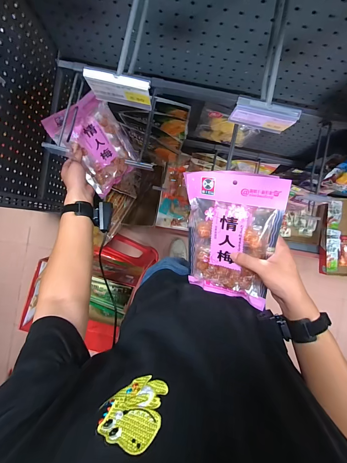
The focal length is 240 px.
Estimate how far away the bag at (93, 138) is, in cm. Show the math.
Endpoints: (60, 110), (119, 181)
True size ~ 24.6 cm
Apparent size = sqrt((119 - 60)**2 + (181 - 110)**2) = 92 px
Depth = focal length * true size / apparent size = 240 * 24.6 / 92 = 64.2 cm
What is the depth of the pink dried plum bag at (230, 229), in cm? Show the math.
Endpoints: (260, 174), (260, 311)
True size ~ 25.7 cm
Apparent size = 311 - 174 = 137 px
Depth = focal length * true size / apparent size = 240 * 25.7 / 137 = 45.0 cm
